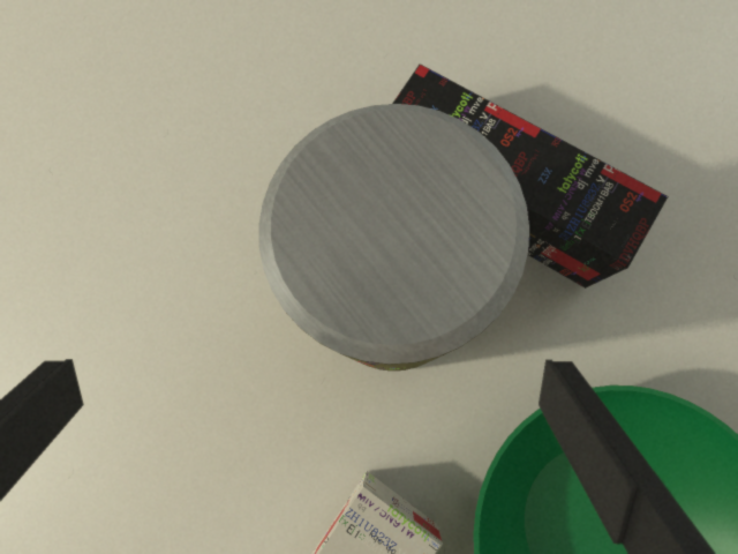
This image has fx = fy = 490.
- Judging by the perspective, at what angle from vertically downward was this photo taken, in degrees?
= 12
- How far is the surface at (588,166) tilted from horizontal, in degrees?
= 0
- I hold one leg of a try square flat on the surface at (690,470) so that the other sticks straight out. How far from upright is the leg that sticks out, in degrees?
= 42
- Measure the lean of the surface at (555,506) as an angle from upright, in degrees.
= 90
